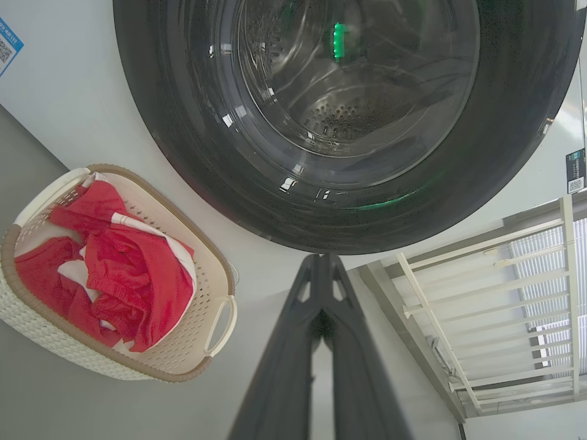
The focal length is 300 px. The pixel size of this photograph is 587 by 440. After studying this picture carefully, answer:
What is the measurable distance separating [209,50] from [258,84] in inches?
2.88

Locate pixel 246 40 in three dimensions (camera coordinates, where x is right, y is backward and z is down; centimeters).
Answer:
(-5.9, -36.6, -22.3)

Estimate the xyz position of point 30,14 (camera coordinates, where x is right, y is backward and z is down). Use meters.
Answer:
(-0.318, -0.358, -0.248)

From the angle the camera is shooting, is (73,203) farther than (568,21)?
Yes

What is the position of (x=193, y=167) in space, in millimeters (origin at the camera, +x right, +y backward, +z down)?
(-131, -402, -69)

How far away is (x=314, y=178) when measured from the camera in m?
0.445

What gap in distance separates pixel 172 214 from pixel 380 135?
342 mm

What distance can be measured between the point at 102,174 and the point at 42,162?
156 millimetres

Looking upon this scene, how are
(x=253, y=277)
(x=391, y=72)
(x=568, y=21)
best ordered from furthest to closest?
(x=253, y=277)
(x=391, y=72)
(x=568, y=21)

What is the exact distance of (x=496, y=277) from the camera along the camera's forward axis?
1527 mm

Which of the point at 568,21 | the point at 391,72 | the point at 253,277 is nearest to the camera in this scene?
the point at 568,21

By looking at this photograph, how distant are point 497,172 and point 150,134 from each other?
16.73 inches

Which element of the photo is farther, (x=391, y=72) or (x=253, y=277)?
(x=253, y=277)

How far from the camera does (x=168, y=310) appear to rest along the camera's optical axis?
42.5 cm

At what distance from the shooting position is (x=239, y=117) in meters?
0.398

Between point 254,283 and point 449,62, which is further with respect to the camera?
point 254,283

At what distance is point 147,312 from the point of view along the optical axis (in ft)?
1.339

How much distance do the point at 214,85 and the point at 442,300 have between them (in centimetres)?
177.7

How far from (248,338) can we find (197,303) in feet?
0.813

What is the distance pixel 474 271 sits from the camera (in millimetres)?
1554

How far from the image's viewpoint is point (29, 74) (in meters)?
0.405

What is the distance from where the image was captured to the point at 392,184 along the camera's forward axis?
1.259 ft

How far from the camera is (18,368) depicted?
36.6cm
